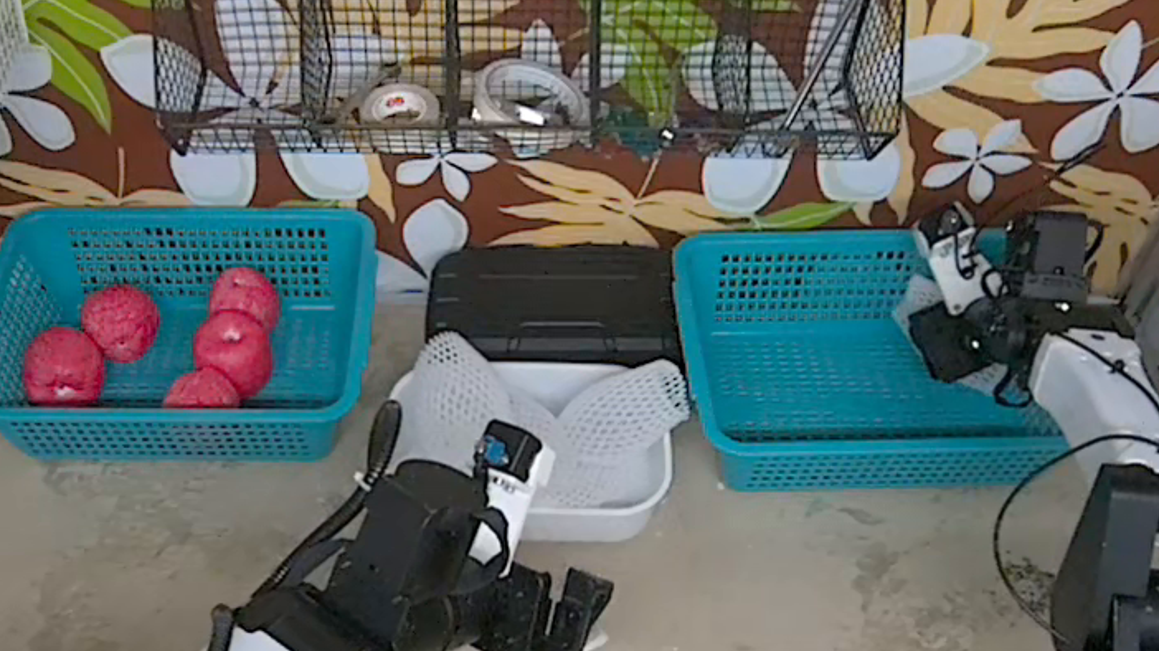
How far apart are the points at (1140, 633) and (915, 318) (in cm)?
42.3
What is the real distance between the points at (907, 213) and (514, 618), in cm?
66.8
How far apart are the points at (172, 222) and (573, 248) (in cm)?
39.4
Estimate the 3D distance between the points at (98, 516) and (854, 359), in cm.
72.5
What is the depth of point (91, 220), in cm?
117.4
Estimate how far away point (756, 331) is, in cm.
120.3
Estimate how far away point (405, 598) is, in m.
0.660
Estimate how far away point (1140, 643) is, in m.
0.713
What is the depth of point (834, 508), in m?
1.070
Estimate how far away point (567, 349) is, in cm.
111.3
